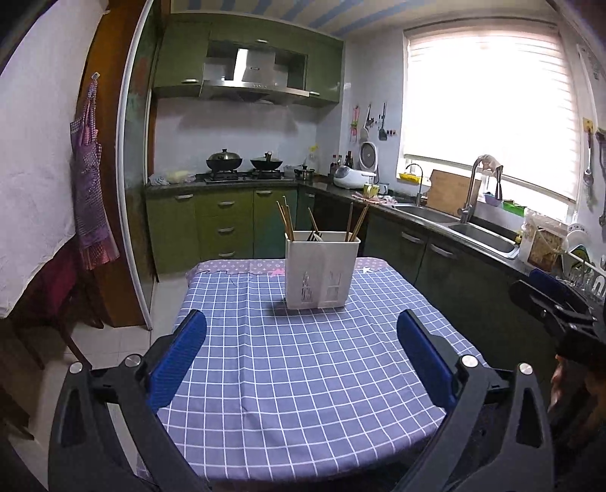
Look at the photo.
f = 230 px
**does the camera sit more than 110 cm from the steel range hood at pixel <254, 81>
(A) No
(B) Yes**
B

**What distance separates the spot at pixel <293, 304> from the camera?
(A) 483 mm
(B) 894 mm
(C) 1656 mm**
A

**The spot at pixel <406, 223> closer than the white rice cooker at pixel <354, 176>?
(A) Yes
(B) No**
A

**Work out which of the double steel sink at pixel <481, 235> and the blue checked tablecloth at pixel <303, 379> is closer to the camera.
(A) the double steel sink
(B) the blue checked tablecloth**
B

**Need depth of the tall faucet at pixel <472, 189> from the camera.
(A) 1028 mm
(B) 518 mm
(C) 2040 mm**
A

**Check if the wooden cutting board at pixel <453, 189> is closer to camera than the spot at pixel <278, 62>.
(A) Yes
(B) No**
A

